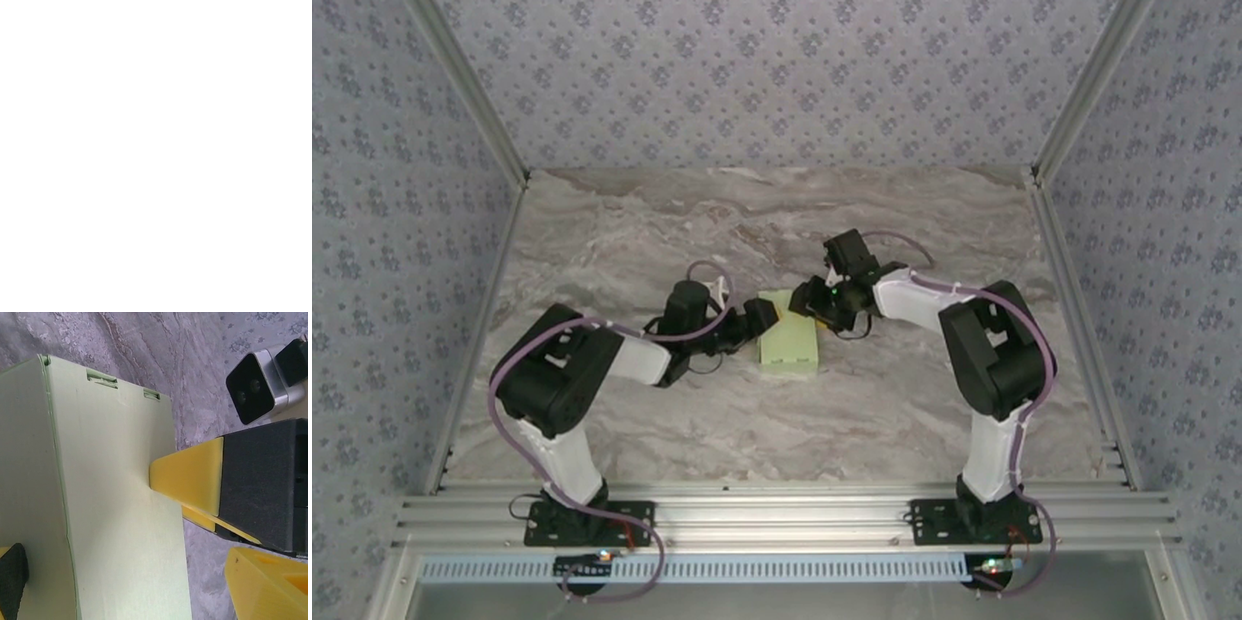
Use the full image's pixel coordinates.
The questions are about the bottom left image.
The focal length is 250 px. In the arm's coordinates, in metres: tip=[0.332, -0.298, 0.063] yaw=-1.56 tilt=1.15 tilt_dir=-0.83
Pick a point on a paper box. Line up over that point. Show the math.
Paper box: at (117, 479)
Where the gripper would land: (108, 559)
Gap right in the image ≈ 0.005 m
Gap up in the image ≈ 0.032 m
Image right, in the arm's axes = (cos(yaw), sin(yaw)) = (cos(-1.56), sin(-1.56)) = (0.011, -1.000)
Image up, in the arm's axes = (-sin(yaw), cos(yaw)) = (1.000, 0.011)
Move = gap right × image right + gap up × image up = 0.005 × (0.011, -1.000) + 0.032 × (1.000, 0.011) = (0.032, -0.005) m
Target = tip + move = (0.332, -0.298) + (0.032, -0.005) = (0.364, -0.303) m
Length of the move = √(0.032² + (-0.005)²) = 0.032 m
Lined up before the move (within 0.02 m)? 0.032 ≥ 0.02, so no
